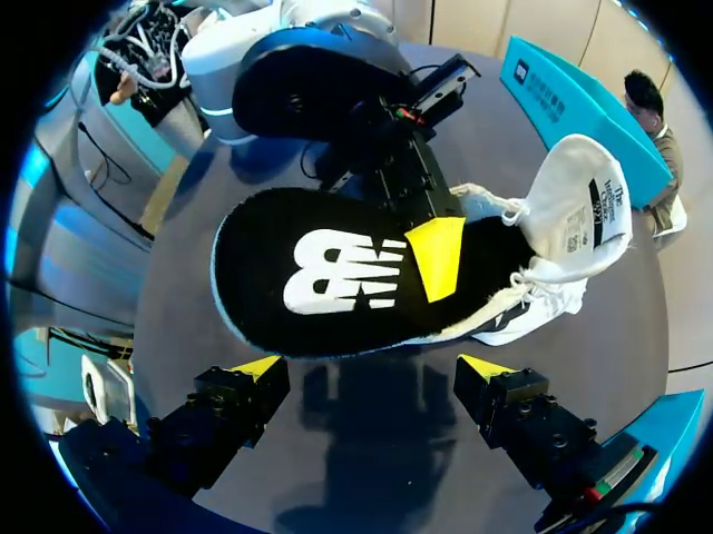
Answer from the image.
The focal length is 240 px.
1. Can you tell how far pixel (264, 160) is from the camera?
281 millimetres.
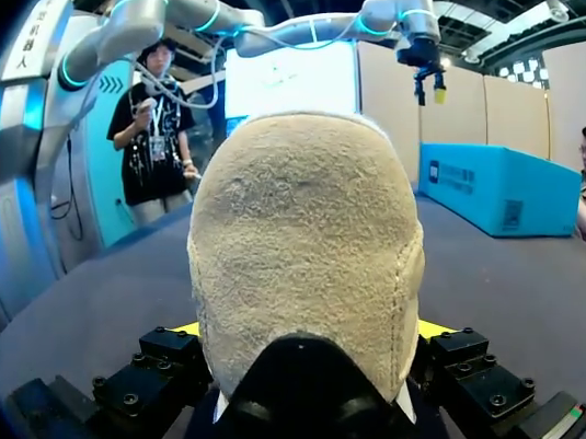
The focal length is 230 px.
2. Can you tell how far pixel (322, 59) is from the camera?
1510 millimetres.
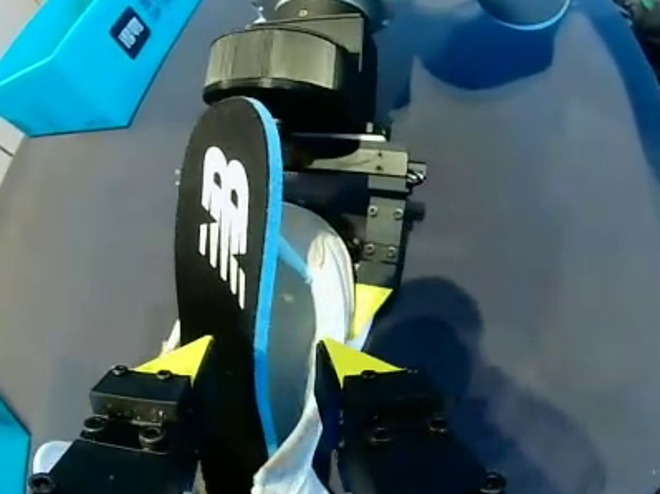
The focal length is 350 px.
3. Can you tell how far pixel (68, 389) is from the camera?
264 millimetres.
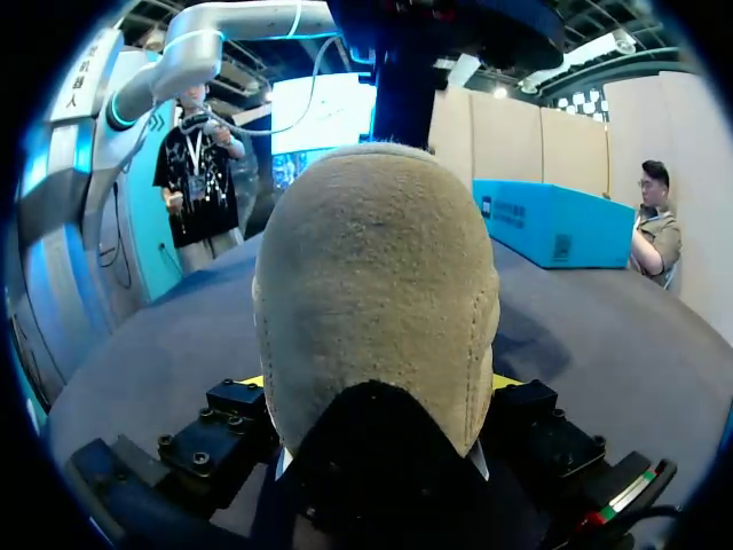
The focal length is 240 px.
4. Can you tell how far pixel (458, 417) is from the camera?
60 millimetres.
